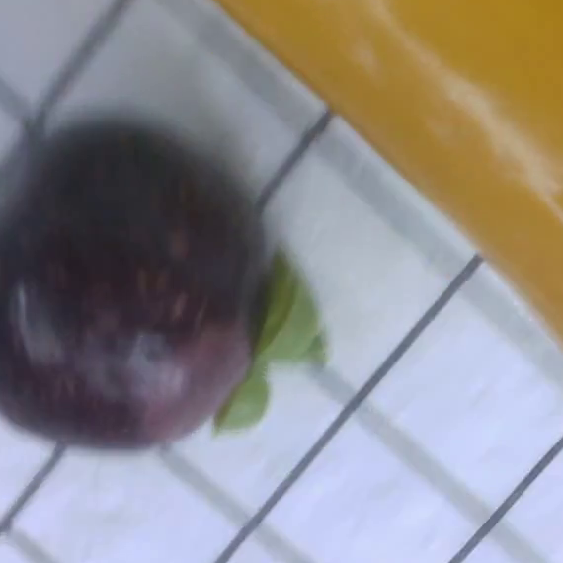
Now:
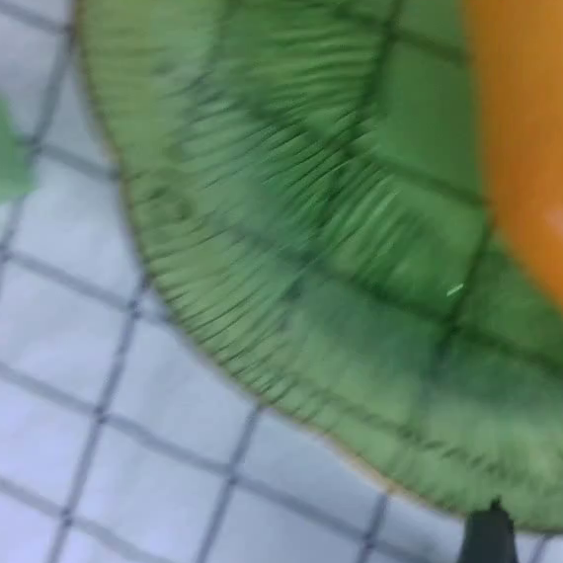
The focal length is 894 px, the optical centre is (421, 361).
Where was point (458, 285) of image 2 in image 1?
out of view
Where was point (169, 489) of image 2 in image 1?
out of view
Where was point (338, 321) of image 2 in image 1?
out of view
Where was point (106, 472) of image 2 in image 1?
out of view
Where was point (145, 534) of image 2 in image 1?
out of view
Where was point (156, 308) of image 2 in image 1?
out of view
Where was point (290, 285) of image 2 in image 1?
out of view
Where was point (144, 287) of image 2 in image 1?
out of view
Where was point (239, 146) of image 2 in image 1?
out of view
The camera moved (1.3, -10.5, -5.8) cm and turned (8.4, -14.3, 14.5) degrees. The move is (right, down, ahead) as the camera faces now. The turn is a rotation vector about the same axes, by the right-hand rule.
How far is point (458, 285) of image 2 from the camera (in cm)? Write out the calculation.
Same point in image 1: out of view, so can't triangulate
Depth ~ 27.1 cm
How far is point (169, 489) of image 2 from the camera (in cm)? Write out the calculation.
Same point in image 1: out of view, so can't triangulate
Depth ~ 29.2 cm
